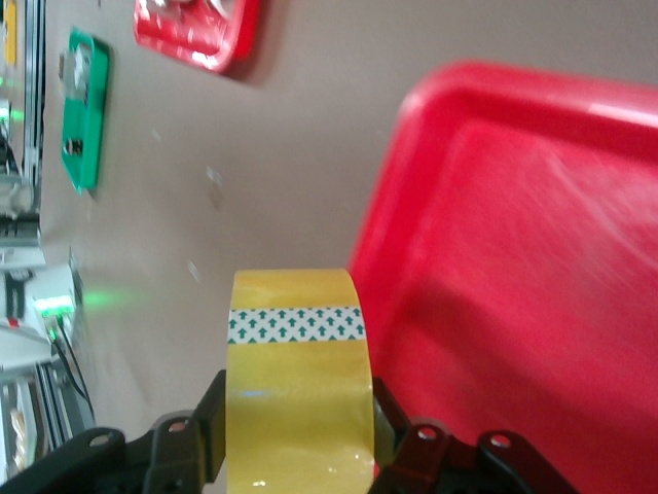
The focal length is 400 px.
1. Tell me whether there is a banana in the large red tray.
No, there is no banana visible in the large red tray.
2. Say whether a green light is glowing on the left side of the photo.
Yes, it is glowing
3. Which is more close to camera, the tray at [535, 309] or the tape at [297, 381]?
the tape
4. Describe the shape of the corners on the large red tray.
Rounded
5. How far is the tray at [535, 309] to the tape at [297, 381]? A rough figure will do.
about 14 centimeters
